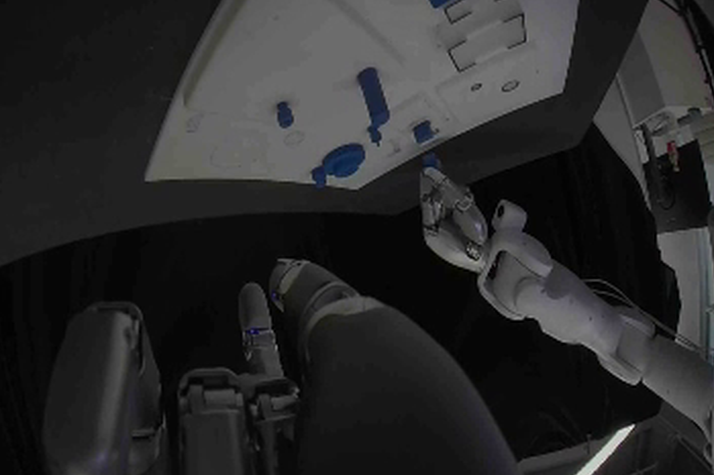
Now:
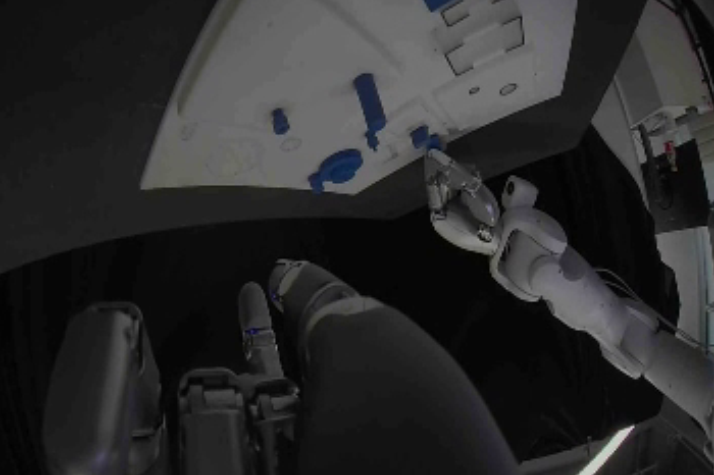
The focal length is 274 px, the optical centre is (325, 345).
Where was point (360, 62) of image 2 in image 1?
[364, 56]
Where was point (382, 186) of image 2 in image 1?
[384, 181]
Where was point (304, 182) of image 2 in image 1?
[307, 176]
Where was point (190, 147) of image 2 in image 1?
[195, 139]
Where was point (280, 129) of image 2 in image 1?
[284, 122]
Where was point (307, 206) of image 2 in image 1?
[309, 201]
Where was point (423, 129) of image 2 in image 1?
[425, 125]
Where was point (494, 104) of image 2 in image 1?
[497, 101]
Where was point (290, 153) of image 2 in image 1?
[294, 147]
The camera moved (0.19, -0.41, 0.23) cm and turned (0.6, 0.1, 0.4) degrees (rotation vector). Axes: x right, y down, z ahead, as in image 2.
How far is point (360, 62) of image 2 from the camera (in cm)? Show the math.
Match in image 1: (364, 56)
Lens distortion: too large to triangulate
Estimated depth ≈ 15.9 cm
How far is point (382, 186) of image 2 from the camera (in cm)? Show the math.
Match in image 1: (384, 181)
Lens distortion: too large to triangulate
Estimated depth ≈ 48.6 cm
